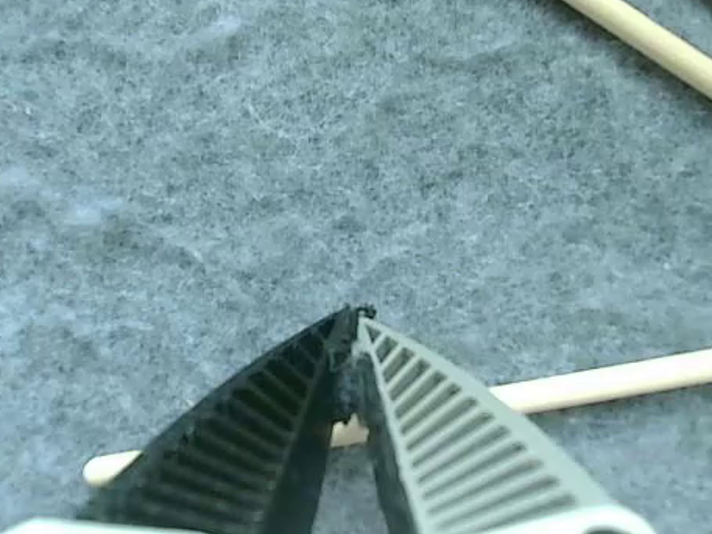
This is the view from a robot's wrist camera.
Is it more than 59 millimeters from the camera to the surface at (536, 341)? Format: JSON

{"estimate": true}

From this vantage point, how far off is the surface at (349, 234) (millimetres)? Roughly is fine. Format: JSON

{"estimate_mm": 135}

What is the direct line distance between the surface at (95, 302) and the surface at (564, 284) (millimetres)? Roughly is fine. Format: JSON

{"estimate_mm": 90}

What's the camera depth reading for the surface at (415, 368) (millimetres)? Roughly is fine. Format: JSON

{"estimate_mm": 110}

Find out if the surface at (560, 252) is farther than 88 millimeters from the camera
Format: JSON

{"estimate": true}

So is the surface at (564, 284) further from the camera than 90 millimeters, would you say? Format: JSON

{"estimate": true}

